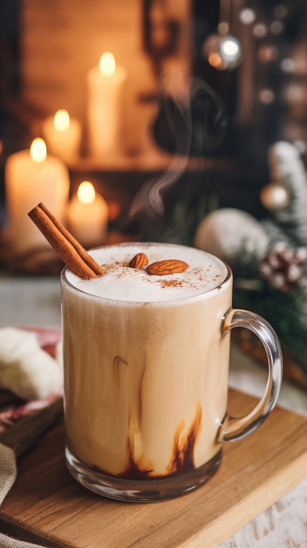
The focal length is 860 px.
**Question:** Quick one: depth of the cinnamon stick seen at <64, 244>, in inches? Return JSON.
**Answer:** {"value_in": 19.3}

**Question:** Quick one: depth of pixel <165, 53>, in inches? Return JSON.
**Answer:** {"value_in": 37.4}

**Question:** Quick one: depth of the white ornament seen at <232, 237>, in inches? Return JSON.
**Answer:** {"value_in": 29.2}

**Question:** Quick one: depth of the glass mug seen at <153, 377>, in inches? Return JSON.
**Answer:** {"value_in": 18.1}

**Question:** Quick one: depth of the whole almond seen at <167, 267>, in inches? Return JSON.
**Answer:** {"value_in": 18.8}

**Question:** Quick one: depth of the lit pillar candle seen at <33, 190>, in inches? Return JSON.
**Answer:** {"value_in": 34.2}

